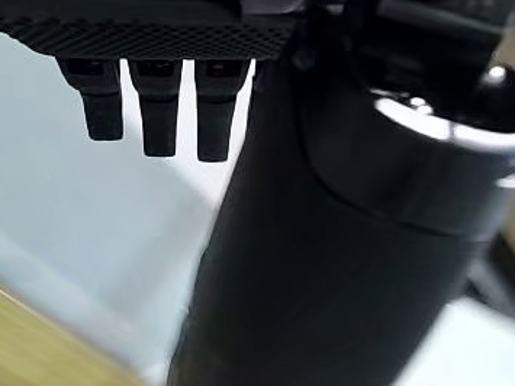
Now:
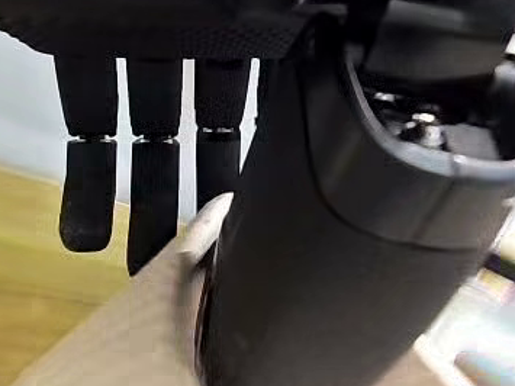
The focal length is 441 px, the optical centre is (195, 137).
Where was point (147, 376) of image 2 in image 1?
out of view
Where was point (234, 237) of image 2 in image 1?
on the gripper
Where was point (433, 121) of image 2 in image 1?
on the gripper
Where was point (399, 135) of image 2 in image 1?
on the gripper
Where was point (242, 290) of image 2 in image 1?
on the gripper
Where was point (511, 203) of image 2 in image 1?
on the gripper
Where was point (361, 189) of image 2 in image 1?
on the gripper
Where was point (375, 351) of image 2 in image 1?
on the gripper
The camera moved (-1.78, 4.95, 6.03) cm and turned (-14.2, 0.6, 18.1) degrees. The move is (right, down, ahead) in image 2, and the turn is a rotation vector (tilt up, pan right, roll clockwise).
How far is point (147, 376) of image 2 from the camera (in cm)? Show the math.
Match in image 1: out of view, so can't triangulate
Depth by eye ≈ 6.8 cm
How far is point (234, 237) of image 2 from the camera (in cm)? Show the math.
Match in image 1: it moves with the camera, so can't triangulate
Depth by eye ≈ 7.1 cm
